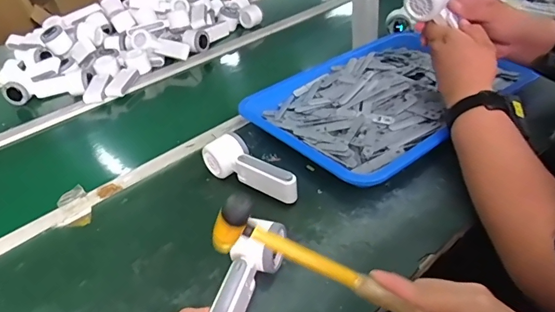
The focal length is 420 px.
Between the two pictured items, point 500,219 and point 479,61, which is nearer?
point 500,219

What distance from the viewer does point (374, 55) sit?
880 mm

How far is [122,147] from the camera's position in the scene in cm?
173.6

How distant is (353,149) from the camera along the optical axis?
63.3 cm

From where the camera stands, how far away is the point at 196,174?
65.5 centimetres

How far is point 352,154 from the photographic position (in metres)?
0.63

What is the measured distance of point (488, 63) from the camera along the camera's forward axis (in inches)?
23.47

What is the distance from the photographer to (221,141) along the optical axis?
630 millimetres

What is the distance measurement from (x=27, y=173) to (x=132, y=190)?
0.48 m

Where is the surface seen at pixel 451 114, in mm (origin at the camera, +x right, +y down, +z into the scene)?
(235, -55, 585)

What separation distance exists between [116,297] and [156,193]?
0.18 meters

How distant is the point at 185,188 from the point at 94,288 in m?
0.20

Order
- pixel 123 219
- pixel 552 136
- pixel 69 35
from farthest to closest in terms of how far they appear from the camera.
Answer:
pixel 69 35, pixel 552 136, pixel 123 219

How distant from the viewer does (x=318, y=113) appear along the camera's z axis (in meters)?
0.73

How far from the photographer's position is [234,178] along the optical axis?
636mm

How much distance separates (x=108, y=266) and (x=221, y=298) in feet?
0.64

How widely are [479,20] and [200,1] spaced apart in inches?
31.68

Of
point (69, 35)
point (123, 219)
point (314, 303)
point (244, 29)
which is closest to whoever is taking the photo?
point (314, 303)

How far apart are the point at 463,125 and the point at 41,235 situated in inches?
23.44

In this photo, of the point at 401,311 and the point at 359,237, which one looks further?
the point at 359,237

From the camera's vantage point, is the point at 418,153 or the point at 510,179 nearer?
the point at 510,179

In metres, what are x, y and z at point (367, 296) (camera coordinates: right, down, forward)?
(0.075, 0.119, 0.352)

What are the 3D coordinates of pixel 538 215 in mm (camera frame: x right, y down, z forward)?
(277, 64, 462)
